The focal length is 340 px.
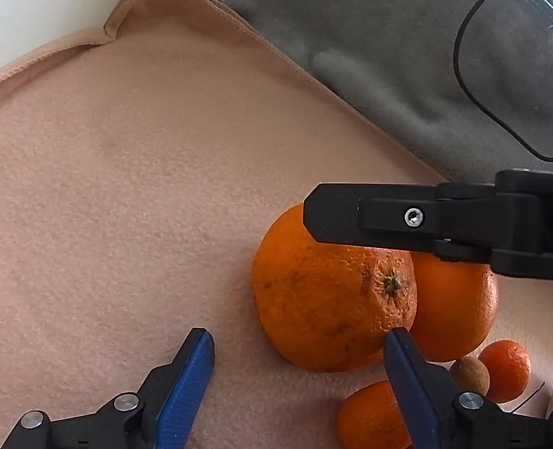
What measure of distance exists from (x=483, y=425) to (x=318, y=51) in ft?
0.921

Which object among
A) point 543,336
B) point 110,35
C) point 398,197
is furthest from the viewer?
point 543,336

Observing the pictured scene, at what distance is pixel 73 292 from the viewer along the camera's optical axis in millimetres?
107

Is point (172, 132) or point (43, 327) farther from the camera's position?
point (172, 132)

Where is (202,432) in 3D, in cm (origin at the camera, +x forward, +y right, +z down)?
(10.0, -2.7, 7.1)

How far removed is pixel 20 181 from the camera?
118 mm

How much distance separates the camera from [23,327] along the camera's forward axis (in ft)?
0.296

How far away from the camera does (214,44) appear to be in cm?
23.3

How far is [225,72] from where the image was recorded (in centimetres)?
23.1

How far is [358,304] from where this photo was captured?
10.9 centimetres

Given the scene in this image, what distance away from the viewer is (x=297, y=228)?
121 millimetres

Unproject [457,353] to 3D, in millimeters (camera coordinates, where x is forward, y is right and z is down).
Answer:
(143, 89, 63)

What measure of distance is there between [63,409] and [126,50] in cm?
21.4

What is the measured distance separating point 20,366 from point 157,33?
0.753 feet

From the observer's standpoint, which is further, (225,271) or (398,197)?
(225,271)

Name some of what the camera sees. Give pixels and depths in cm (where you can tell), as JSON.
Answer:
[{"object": "grey cushion", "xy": [364, 14], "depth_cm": 22.7}, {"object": "brown fruit", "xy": [473, 374], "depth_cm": 15.1}, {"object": "black cable", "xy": [455, 58]}, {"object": "smoother orange", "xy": [453, 310], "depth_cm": 13.9}, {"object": "beige cloth", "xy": [83, 209], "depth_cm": 12.8}]

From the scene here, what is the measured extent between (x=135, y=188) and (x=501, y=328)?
0.272 m

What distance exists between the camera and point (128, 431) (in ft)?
0.213
